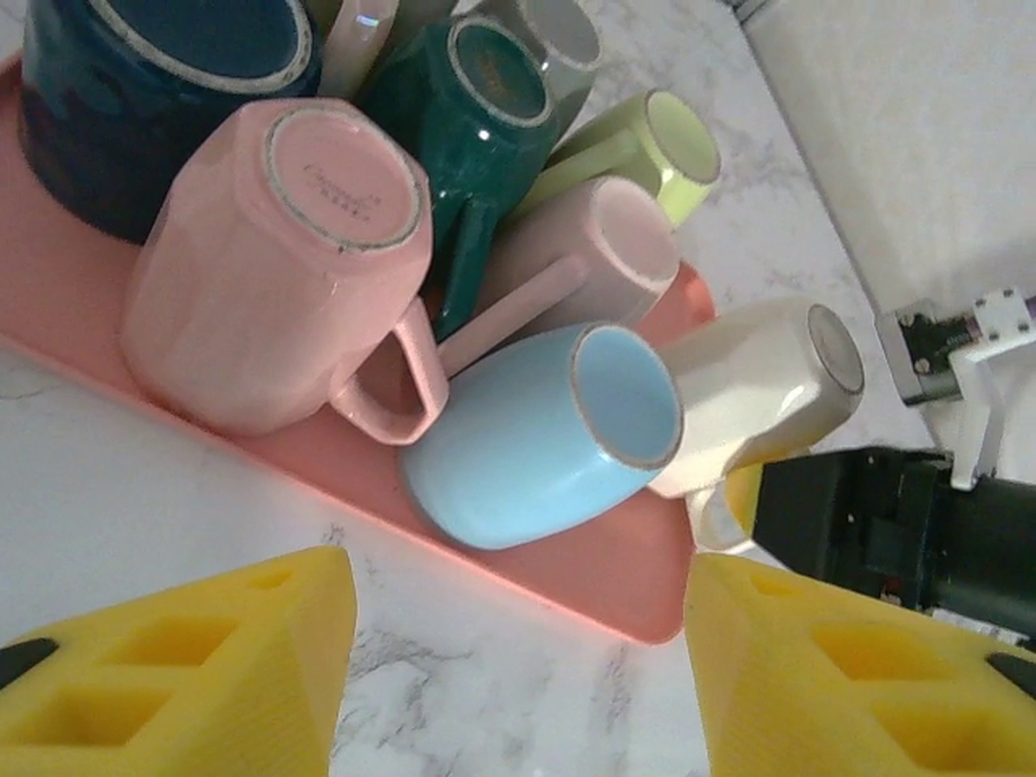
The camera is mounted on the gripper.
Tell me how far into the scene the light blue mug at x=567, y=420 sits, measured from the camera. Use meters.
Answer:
~0.212 m
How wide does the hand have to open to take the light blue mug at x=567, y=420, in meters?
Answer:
~0.073 m
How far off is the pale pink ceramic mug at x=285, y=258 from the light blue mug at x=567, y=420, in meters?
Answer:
~0.101 m
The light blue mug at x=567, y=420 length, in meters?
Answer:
~0.118 m
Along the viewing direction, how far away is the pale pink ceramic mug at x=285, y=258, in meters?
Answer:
~0.163 m
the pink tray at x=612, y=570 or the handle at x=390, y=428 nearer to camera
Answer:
The handle
